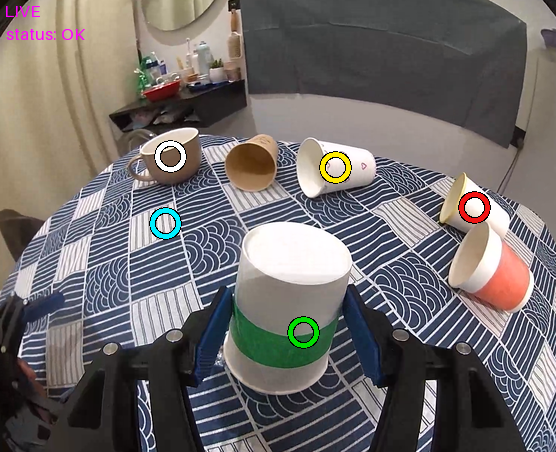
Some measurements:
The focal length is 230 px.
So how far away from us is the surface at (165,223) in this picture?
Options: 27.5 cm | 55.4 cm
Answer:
27.5 cm
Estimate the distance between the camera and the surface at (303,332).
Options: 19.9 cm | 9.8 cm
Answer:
9.8 cm
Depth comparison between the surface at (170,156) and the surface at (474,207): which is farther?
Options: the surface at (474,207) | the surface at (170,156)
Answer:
the surface at (170,156)
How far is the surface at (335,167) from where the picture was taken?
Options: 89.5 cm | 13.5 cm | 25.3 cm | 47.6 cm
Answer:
25.3 cm
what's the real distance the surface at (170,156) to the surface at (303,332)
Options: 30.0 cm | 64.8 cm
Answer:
30.0 cm
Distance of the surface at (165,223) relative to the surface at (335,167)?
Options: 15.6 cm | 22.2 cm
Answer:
22.2 cm
